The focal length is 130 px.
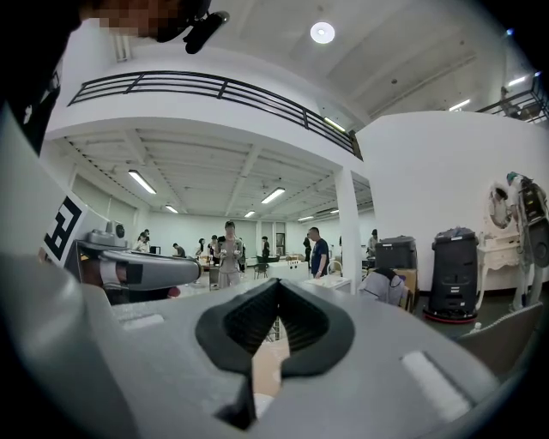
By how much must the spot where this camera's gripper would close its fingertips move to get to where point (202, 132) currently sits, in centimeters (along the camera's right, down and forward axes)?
(-87.2, -102.7, 112.6)

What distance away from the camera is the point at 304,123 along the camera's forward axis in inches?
81.36

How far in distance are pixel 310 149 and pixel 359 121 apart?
3824 mm

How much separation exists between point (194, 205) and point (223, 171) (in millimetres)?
3071

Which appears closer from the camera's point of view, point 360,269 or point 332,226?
point 360,269

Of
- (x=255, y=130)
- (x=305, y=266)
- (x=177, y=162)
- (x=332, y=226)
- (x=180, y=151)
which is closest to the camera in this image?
(x=255, y=130)

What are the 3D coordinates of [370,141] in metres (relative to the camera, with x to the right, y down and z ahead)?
(2.146, -1.730, 2.370)

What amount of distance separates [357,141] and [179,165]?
13.481 ft

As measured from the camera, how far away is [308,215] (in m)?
5.486

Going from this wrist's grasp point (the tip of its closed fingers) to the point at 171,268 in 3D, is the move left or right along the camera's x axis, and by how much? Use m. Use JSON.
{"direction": "left", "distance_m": 0.098}

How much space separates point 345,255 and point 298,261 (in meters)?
3.071

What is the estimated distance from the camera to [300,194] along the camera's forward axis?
151.95 inches

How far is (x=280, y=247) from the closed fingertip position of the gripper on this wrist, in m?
5.420

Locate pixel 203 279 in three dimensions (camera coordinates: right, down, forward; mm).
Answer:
(-2547, 2227, 3800)

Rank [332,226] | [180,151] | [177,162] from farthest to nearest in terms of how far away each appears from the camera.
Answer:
[332,226] > [177,162] > [180,151]

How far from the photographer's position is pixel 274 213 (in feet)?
17.042

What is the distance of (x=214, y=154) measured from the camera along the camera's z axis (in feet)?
6.511

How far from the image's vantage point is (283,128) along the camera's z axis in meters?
1.563

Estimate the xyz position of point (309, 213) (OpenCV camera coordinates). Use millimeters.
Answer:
(1370, -62, 5514)

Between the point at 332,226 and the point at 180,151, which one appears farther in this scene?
the point at 332,226

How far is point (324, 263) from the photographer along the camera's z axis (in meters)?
2.070

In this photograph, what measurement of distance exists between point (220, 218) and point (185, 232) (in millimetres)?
1634

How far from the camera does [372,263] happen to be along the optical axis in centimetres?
264.7

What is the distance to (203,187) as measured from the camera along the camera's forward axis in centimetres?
317.6

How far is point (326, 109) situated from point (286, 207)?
4467 millimetres

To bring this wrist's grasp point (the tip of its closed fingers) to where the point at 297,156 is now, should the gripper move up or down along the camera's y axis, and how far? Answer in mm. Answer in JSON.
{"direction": "up", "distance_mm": 929}

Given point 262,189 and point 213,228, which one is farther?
point 213,228
